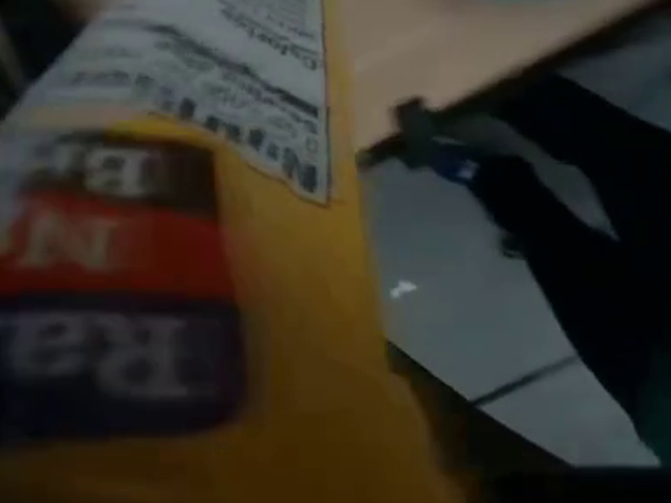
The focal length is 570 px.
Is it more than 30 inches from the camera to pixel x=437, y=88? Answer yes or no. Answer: No.
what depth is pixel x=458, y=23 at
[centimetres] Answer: About 39.7 centimetres.
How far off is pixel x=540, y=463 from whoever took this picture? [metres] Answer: About 0.064 metres.
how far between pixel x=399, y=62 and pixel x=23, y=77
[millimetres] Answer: About 244 millimetres.
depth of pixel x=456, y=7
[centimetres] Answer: About 38.9 centimetres.
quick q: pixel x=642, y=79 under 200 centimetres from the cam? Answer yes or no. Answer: Yes.
